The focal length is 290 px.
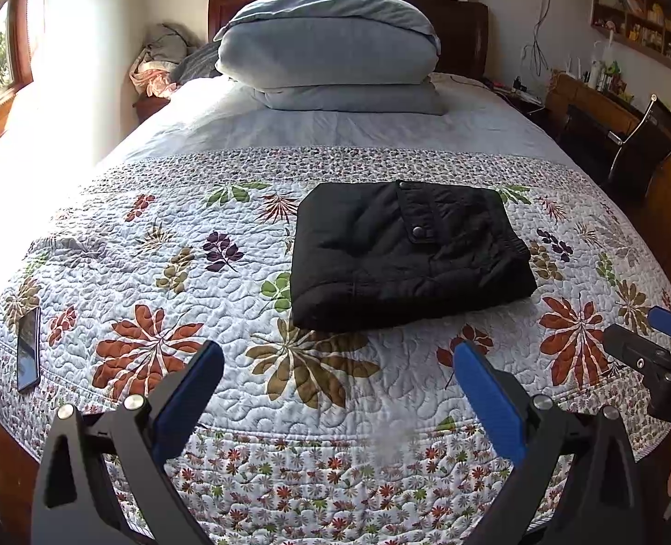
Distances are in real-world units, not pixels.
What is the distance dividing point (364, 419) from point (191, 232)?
414mm

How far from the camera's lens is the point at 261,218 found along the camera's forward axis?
0.49 m

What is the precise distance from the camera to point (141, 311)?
34.2 centimetres

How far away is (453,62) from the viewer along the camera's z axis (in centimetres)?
139.4

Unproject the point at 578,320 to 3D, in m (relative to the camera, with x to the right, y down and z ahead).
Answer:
(0.384, 0.079, 0.328)

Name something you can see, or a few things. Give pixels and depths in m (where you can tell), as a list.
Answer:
- floral quilt (198, 286): 0.384 m
- black pants (406, 253): 0.343 m
- phone (29, 348)

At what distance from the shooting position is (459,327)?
1.129 feet

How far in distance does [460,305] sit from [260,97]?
0.96 m

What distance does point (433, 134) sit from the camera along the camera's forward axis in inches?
29.71

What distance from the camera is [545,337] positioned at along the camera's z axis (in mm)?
319

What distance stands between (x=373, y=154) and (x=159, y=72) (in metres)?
1.56

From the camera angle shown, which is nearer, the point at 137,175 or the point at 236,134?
the point at 137,175

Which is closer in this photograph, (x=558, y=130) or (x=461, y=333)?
(x=461, y=333)

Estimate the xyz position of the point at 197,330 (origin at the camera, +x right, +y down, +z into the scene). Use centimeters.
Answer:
(-17.7, 7.6, 33.4)

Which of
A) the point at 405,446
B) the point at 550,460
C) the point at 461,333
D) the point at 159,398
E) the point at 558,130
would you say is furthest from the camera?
the point at 558,130

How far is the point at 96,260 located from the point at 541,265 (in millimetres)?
807

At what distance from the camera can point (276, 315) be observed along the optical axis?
0.36 m

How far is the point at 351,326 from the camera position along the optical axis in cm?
32.5
